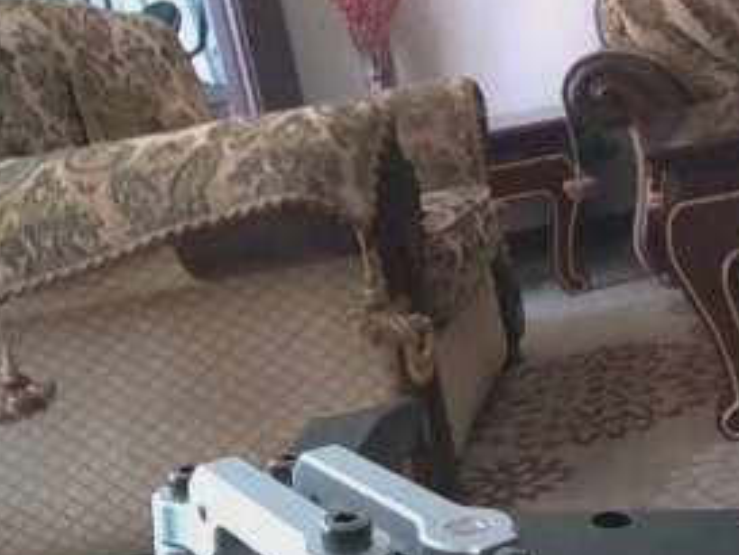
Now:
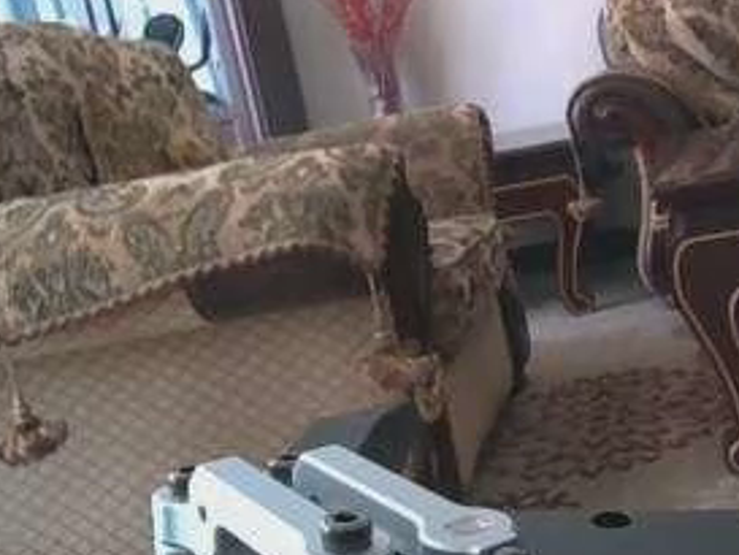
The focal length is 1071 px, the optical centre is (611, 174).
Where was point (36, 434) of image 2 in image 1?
[25, 391]
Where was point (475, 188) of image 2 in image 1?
[469, 161]
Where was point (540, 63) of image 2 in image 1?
[536, 48]
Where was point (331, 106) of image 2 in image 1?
[327, 88]
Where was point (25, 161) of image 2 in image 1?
[15, 123]
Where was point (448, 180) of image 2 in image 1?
[442, 153]
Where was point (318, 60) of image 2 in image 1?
[314, 43]
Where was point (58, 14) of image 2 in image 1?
out of view
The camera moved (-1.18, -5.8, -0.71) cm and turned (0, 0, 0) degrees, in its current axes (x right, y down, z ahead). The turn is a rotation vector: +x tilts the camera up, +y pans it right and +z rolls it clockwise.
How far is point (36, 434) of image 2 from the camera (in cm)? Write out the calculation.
Match in image 1: (25, 391)
Lens distortion: small
Without the rotation = (25, 391) rotated by (0, 0, 0) degrees = (25, 391)
Shift in y = 391 - 434 = -43 px
Pixels from centre = 391 - 174 = 217 px
Depth = (focal length · move down - pixels from centre · move ahead) / shift = (1071 · (-5.8) - 217 · (-0.71)) / (-43) = (-6211.8 - (-154.07)) / (-43) = -6057.73 / (-43) = 140.9 cm
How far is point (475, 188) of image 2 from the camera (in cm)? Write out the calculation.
Match in image 1: (469, 161)
Lens distortion: small
Without the rotation = (469, 161) rotated by (0, 0, 0) degrees = (469, 161)
Shift in y = 161 - 188 = -27 px
Pixels from centre = 161 - 174 = -13 px
Depth = (focal length · move down - pixels from centre · move ahead) / shift = (1071 · (-5.8) - (-13) · (-0.71)) / (-27) = (-6211.8 - 9.23) / (-27) = -6221.03 / (-27) = 230.4 cm
